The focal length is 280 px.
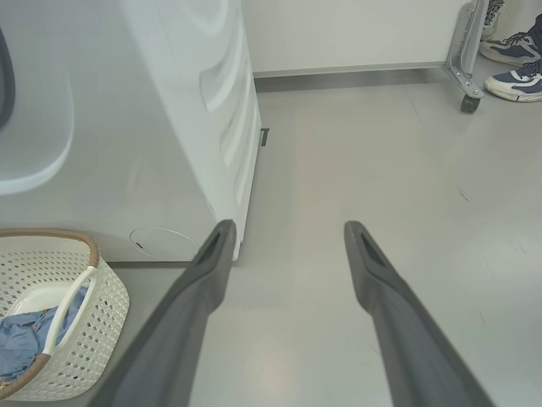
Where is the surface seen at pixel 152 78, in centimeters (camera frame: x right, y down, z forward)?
(-10.4, -10.9, 24.2)

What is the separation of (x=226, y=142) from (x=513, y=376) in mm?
535

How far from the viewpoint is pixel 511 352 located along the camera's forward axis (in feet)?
1.236

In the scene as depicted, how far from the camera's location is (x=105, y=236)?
1.469 feet

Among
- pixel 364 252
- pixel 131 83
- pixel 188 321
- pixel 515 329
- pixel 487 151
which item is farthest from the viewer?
pixel 487 151

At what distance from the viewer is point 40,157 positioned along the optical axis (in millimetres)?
342

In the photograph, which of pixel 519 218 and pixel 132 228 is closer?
pixel 132 228

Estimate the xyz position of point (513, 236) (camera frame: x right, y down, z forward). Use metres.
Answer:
(0.457, 0.062, 0.498)

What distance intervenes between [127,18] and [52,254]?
43.3 centimetres

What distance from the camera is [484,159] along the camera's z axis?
638 millimetres

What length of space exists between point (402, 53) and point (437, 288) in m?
0.710

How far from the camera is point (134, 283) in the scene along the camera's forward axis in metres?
0.521

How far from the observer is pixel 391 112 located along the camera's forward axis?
31.46 inches

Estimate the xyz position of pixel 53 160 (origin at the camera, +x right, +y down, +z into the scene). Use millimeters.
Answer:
(-267, -53, 339)

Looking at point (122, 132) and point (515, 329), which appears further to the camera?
point (515, 329)

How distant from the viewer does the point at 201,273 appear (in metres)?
0.078

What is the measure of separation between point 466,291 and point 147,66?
54.2 centimetres

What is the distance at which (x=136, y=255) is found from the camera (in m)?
0.495

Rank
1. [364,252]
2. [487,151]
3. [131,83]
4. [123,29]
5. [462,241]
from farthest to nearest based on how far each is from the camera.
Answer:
[487,151] → [462,241] → [131,83] → [123,29] → [364,252]

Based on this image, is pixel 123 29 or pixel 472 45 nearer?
pixel 123 29

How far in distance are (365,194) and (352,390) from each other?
0.374 meters

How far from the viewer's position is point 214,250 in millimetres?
90

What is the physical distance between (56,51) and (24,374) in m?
0.329
